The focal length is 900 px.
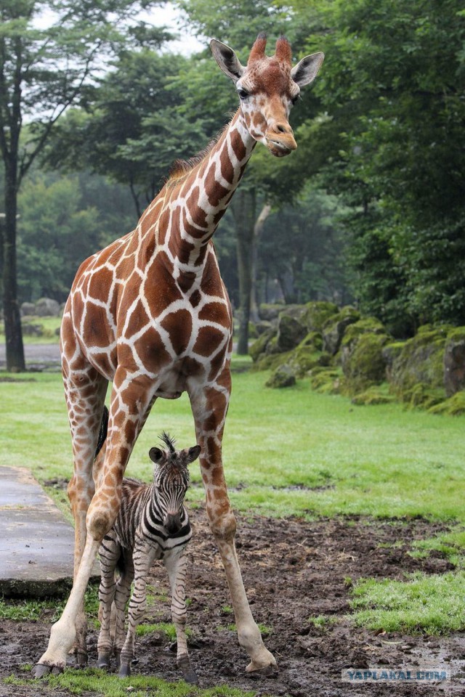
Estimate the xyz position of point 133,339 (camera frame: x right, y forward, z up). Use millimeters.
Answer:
(-574, 5188, 53)

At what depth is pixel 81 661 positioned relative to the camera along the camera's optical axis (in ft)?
17.2

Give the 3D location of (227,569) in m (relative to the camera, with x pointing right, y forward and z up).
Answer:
(-0.03, 5.32, -1.31)

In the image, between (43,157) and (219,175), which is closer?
(219,175)

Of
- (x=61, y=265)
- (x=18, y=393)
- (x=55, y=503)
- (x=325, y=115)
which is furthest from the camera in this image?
(x=61, y=265)

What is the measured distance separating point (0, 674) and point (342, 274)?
6087 cm

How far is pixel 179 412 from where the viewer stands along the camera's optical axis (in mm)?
18797

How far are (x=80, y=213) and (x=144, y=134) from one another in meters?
37.6

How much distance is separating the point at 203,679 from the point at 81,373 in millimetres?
2244

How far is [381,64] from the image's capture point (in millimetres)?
17141

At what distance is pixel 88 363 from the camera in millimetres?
6191

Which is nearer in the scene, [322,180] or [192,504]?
[192,504]

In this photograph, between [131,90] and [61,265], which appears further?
[61,265]

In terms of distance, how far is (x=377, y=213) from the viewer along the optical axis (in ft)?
90.8

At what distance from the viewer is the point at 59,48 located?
27656mm

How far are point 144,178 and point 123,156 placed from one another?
2657mm

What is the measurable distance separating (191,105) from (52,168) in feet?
26.5

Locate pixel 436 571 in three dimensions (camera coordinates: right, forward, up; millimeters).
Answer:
(1638, 7207, -1795)

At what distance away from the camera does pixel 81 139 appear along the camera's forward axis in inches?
1296

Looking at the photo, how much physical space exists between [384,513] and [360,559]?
6.11 feet

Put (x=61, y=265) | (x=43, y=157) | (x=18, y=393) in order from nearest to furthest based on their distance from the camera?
(x=18, y=393) < (x=43, y=157) < (x=61, y=265)

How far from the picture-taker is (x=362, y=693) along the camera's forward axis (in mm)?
4742

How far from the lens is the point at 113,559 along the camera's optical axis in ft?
18.1
